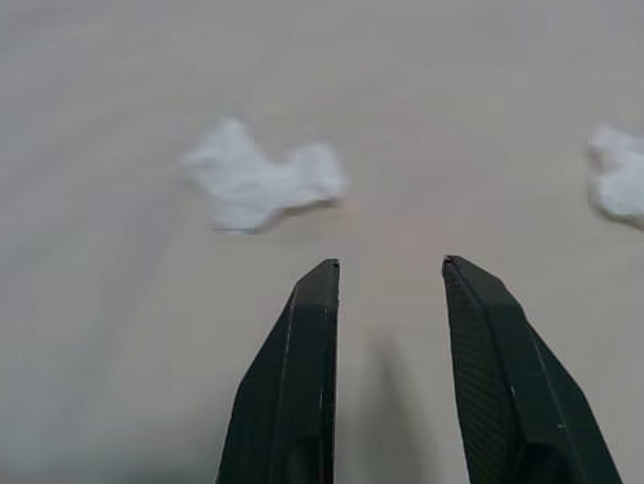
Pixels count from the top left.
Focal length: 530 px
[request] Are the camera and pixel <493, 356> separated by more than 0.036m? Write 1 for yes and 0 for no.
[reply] 1
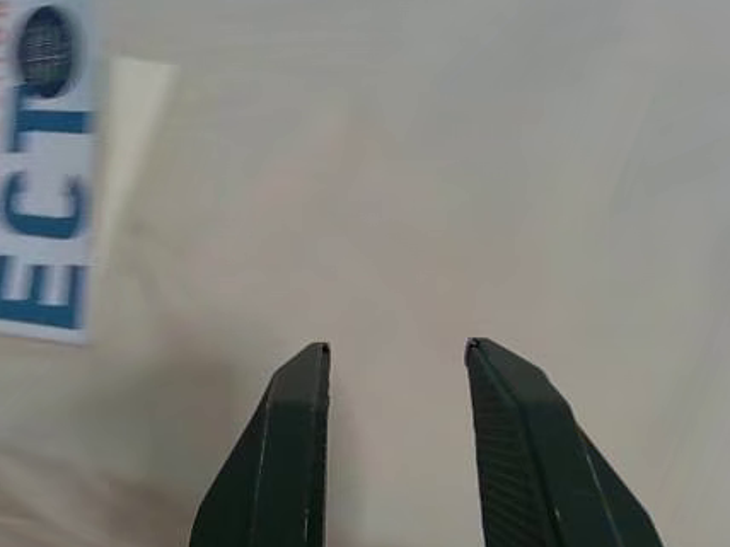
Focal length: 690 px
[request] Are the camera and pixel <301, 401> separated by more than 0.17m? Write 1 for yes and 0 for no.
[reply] 0
